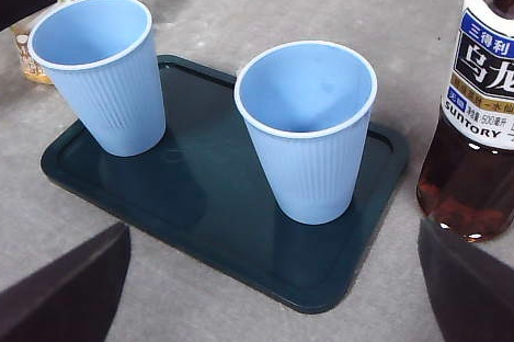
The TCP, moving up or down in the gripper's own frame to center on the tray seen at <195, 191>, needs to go 11.1 centimetres down.
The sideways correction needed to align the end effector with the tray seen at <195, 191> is 5.9 centimetres left.
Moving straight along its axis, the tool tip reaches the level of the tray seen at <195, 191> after 21.8 centimetres.
